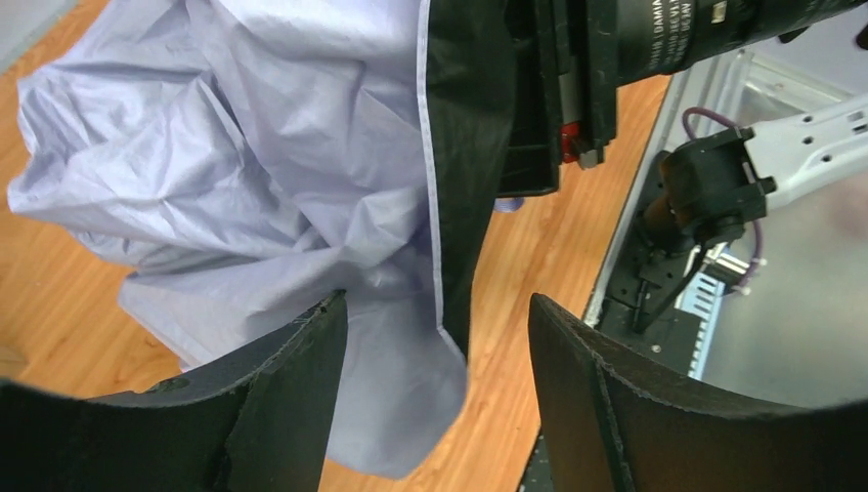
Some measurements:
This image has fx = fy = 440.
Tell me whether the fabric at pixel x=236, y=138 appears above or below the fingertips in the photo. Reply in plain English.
The fabric at pixel x=236, y=138 appears above the fingertips in the photo.
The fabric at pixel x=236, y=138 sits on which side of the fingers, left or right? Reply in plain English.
The lateral correction needed for the fabric at pixel x=236, y=138 is to the left.
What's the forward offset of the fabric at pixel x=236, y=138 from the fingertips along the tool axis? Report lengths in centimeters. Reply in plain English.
The forward distance from the fingertips along the gripper's pointing direction to the fabric at pixel x=236, y=138 is 4.6 cm.
